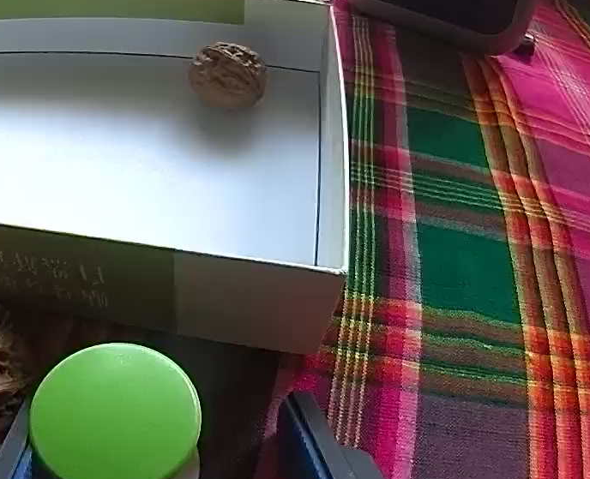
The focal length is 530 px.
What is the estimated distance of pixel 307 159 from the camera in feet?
0.630

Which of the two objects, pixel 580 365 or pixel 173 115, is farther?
pixel 173 115

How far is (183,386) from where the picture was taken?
9.5 cm

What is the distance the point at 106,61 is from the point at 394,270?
0.518ft

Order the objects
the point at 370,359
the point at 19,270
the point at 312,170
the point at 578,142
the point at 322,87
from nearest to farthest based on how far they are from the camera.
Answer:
the point at 19,270 < the point at 370,359 < the point at 312,170 < the point at 322,87 < the point at 578,142

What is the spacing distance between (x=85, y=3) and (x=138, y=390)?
190 millimetres

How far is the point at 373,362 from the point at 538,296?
71 millimetres

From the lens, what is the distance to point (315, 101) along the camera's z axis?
0.218 m

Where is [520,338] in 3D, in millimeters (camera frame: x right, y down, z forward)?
(73, 30, 156)

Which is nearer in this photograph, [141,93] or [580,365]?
[580,365]

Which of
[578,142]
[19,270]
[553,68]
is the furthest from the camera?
[553,68]

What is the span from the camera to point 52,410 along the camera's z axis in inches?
3.44

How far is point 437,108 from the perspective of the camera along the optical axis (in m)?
0.237

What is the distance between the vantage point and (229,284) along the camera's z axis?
4.62 inches

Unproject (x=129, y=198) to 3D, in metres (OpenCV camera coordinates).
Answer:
(-0.054, -0.014, 0.168)

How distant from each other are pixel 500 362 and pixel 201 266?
0.096m

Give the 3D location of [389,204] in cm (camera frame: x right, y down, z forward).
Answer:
(3.4, -1.3, 18.7)

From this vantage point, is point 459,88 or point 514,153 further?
point 459,88

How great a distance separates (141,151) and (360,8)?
178 millimetres

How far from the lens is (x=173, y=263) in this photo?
0.370 feet

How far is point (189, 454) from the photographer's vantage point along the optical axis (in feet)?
0.289

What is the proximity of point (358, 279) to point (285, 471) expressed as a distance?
0.216 ft

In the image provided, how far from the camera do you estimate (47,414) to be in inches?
3.42
